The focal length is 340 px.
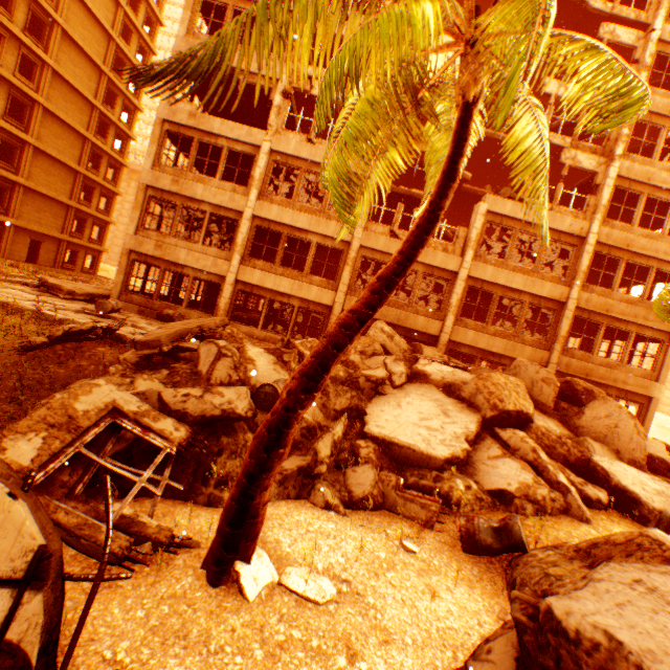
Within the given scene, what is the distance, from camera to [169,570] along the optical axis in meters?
3.12

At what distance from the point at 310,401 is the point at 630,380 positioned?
18.1m

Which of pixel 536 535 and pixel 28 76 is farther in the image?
pixel 28 76

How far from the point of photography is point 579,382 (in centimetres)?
1161

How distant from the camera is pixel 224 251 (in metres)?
15.3

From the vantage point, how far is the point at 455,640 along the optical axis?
10.9ft

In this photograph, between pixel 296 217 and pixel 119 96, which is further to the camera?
pixel 119 96

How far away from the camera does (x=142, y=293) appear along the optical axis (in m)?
17.2

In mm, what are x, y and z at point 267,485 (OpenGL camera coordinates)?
(-637, -1418, -3162)

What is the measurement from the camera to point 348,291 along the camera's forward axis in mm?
15297

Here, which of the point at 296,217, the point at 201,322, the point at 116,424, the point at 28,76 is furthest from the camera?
the point at 28,76

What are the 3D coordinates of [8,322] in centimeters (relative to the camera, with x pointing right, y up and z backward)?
(-840, 31, -863)

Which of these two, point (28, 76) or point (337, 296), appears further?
point (28, 76)

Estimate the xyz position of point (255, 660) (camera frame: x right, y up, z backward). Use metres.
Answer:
(-0.56, -2.31, -2.38)

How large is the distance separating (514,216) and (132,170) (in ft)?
221

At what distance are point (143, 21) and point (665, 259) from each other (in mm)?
46567

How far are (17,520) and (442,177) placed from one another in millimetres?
4805

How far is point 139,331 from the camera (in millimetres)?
11570

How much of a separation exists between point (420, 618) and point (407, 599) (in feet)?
0.85

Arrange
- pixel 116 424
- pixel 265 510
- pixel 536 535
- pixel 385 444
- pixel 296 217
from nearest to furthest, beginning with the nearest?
pixel 265 510, pixel 116 424, pixel 536 535, pixel 385 444, pixel 296 217

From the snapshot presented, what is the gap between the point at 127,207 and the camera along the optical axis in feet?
197

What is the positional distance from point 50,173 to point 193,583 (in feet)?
121

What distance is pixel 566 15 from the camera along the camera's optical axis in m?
17.3
